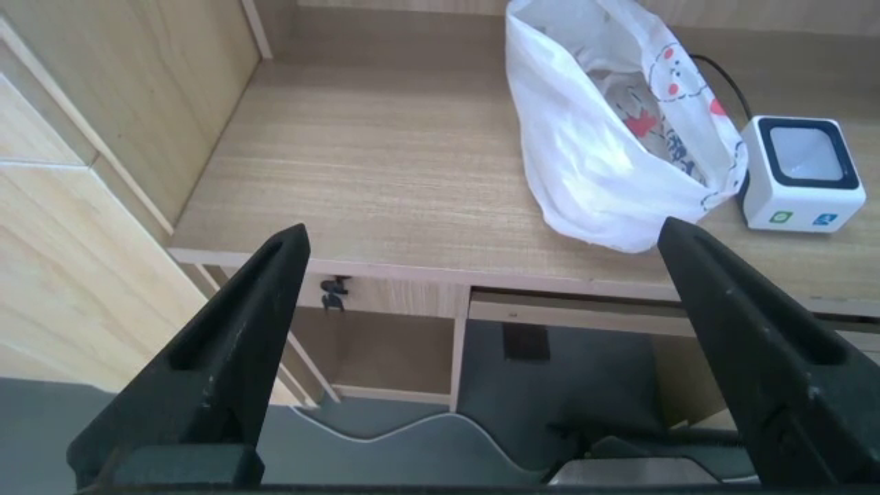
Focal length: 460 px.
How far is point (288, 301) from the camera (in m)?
0.12
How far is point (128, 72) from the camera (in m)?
0.40
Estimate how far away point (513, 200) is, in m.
0.51
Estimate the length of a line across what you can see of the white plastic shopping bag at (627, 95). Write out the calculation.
True size ≈ 20.3 cm
Edge pixels: (524, 163), (688, 56)
Size in pixels = √((688 − 524)² + (163 − 56)²) = 196 px
